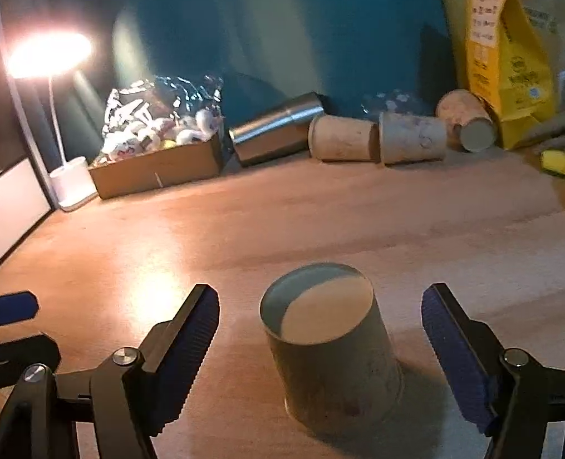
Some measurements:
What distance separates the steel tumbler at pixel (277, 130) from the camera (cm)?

51

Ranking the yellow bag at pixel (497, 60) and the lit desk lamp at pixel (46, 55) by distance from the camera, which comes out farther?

lit desk lamp

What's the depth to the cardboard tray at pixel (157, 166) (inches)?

21

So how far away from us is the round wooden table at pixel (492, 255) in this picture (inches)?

10

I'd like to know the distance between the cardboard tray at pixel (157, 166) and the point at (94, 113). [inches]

9

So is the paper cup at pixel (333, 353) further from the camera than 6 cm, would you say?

yes

